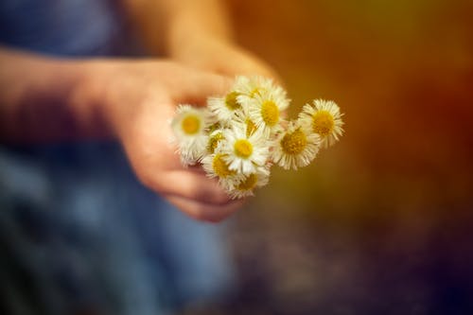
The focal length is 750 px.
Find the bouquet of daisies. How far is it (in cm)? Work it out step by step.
Location: (253, 133)
Opposite edges: (177, 143), (341, 124)
Apparent size = √((341 - 177)² + (143 - 124)²) = 165 px
Physical size ≈ 8.5 cm
Depth = focal length · physical size / apparent size = 750 · 8.5 / 165 = 38.6 cm
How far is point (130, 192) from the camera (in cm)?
48.1
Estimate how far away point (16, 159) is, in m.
0.496
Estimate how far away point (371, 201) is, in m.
0.431
